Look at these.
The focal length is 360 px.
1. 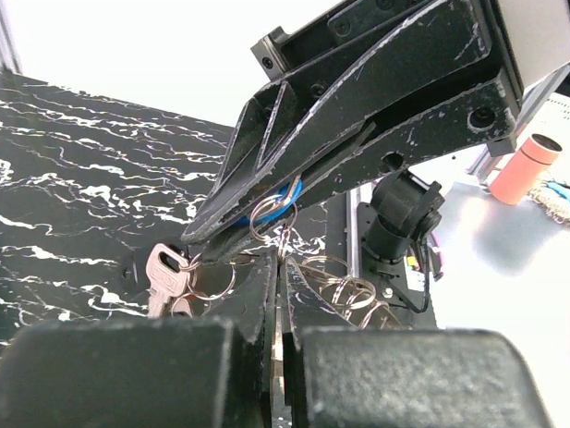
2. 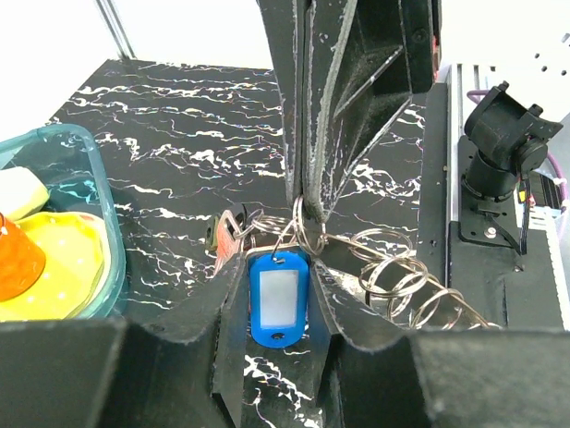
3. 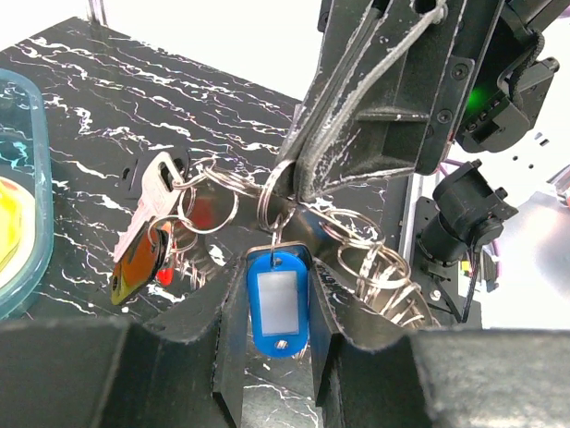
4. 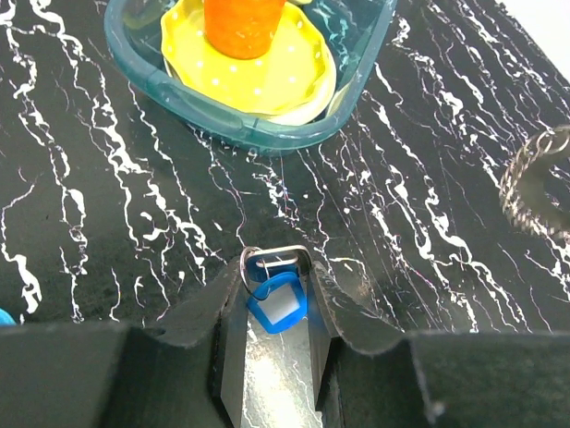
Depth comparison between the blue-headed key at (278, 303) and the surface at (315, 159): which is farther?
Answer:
surface at (315, 159)
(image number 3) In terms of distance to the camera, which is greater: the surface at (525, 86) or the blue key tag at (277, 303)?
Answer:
surface at (525, 86)
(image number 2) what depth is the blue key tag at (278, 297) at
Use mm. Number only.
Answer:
125
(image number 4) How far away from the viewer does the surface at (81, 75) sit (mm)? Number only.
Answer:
391
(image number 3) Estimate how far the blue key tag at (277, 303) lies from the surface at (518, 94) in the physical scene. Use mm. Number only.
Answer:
227
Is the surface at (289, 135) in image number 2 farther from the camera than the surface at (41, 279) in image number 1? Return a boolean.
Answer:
false
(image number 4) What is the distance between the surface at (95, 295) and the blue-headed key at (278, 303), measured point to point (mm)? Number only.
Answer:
242
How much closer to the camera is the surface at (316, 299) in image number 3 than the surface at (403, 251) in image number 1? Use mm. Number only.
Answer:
420
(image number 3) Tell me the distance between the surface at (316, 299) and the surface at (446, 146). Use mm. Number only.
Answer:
99
